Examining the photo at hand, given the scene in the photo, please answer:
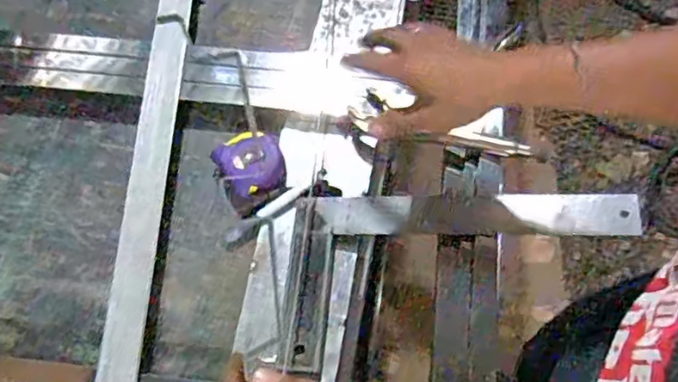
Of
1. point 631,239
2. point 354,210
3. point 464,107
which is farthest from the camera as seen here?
point 354,210

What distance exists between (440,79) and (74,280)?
0.448 m

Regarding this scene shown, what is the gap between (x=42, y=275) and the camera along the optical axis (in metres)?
0.669

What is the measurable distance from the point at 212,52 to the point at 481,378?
1.570 ft

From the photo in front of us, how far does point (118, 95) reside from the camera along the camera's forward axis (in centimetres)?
73.3

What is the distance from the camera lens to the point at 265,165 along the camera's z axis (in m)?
0.682

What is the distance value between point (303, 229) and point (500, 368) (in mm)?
245

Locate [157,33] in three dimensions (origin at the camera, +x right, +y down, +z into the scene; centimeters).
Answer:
(-22.2, -19.2, 74.5)

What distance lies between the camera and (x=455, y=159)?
0.666 m

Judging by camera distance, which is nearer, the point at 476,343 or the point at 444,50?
the point at 444,50

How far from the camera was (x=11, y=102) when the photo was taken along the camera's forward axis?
29.41 inches

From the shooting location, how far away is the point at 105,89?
2.390ft

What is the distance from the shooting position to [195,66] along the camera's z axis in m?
0.725

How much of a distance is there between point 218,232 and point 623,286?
1.375 ft

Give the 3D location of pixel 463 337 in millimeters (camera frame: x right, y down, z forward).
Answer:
(123, 146, 604)

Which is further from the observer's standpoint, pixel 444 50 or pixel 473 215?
pixel 473 215

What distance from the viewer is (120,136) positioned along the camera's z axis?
726 millimetres

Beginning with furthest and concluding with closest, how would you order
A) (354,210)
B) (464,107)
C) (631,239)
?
1. (354,210)
2. (631,239)
3. (464,107)

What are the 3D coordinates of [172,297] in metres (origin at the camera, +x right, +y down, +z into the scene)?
(-0.179, 0.114, 0.653)

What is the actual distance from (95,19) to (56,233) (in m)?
0.302

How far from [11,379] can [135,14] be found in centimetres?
47.5

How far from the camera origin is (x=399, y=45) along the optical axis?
0.559 meters

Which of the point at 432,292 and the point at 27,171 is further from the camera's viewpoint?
the point at 27,171
